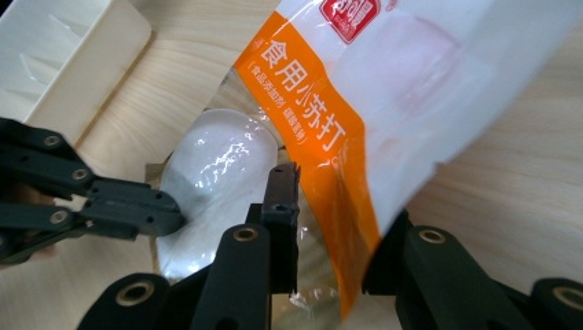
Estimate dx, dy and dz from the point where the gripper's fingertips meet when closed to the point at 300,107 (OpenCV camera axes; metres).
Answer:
(-0.005, -0.032, 0.023)

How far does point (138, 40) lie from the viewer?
321mm

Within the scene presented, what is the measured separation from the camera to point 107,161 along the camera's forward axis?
274 mm

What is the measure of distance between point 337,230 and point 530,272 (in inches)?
2.45

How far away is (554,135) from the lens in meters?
0.101

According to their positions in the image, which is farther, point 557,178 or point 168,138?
point 168,138

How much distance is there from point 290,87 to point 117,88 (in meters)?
0.273

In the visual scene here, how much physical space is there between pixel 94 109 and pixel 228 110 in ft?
0.786

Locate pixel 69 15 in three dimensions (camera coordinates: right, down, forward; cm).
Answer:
(-27.4, -18.4, 36.6)

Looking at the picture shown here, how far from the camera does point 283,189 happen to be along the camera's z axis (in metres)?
0.083

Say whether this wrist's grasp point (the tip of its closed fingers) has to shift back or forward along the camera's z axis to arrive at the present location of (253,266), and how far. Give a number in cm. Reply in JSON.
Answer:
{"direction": "back", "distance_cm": 5.5}

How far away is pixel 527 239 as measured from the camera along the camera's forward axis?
0.094 metres

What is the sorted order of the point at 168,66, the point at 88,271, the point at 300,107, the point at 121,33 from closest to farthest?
the point at 300,107 < the point at 88,271 < the point at 168,66 < the point at 121,33

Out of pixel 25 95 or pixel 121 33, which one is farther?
pixel 25 95

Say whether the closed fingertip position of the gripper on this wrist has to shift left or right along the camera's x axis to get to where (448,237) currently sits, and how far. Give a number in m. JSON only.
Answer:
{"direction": "right", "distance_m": 0.026}

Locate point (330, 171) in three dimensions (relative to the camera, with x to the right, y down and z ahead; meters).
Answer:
(0.012, 0.002, 0.092)

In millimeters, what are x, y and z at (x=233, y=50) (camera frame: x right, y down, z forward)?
(-45, -88, 229)

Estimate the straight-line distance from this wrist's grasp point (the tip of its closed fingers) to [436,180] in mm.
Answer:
48

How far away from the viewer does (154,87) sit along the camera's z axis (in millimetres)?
279

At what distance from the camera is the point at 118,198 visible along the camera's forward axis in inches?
5.44

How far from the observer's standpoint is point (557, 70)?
108mm

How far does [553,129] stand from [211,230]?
129 mm

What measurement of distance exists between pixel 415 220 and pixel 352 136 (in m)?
0.049

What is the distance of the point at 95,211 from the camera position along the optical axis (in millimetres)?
132

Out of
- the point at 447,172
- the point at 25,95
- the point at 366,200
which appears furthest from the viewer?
the point at 25,95

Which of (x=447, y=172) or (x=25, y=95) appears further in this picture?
(x=25, y=95)

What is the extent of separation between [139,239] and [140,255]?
0.012m
